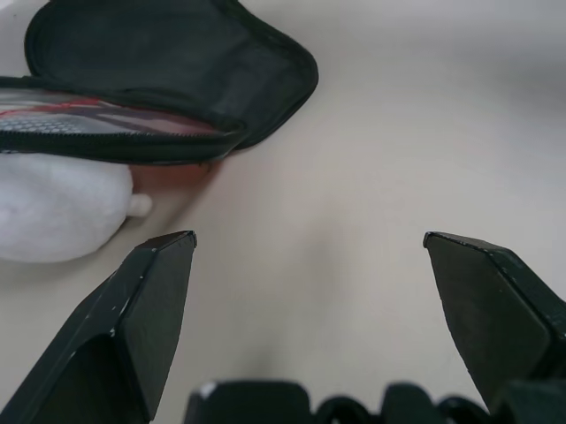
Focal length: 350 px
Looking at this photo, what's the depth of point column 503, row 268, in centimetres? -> 7.0 centimetres
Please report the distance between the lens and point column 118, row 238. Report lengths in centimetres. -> 20.1 centimetres
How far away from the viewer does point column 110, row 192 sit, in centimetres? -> 17.3 centimetres
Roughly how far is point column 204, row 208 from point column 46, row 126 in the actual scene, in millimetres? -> 89 millimetres
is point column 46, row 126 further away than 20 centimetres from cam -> nope
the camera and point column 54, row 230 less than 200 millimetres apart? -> yep
